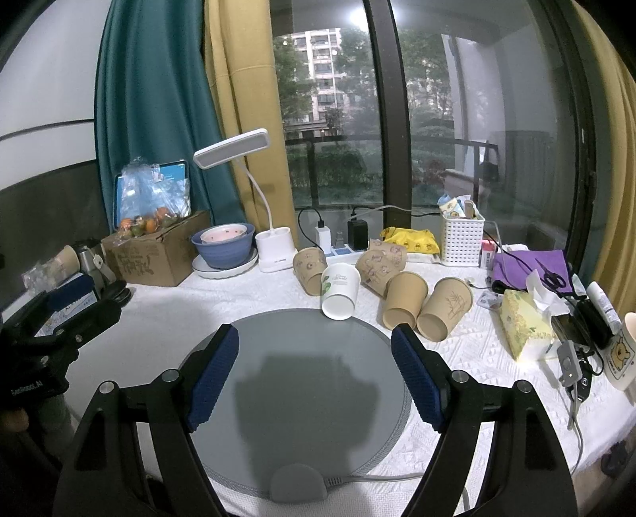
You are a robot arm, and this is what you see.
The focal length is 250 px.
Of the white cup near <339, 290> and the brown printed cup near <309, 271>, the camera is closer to the white cup.
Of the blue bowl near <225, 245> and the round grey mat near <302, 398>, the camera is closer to the round grey mat.
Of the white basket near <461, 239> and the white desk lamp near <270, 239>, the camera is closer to the white basket.
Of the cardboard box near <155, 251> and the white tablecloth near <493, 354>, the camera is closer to the white tablecloth.
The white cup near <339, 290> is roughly 5.9 cm across.
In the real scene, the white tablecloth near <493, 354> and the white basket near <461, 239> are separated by 29.1 cm, point to point.
